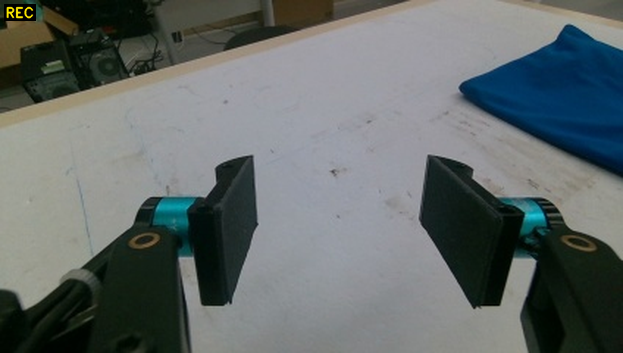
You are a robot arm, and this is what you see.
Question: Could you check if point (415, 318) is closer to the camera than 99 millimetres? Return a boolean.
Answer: False

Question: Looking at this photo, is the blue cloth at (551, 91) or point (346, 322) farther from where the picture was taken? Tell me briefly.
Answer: The blue cloth at (551, 91), I'd say.

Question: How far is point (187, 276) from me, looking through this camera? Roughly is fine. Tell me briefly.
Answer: 189 millimetres.

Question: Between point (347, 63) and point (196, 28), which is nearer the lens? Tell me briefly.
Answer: Point (347, 63) is closest.

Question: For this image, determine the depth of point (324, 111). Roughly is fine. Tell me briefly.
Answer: Looks like 315 millimetres.

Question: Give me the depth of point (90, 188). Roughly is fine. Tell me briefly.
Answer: Roughly 246 millimetres.

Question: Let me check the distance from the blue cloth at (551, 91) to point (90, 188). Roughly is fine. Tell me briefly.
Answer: Looks like 426 millimetres.

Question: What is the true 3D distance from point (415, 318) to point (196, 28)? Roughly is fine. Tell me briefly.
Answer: Somewhere around 2412 millimetres.

